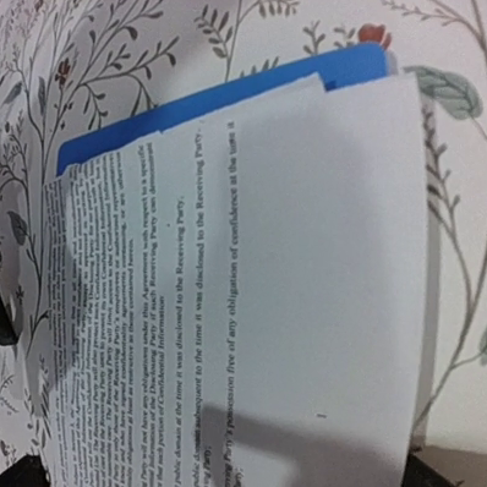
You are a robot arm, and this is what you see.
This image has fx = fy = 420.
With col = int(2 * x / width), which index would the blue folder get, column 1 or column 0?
Column 1
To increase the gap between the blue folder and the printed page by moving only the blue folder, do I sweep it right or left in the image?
Right
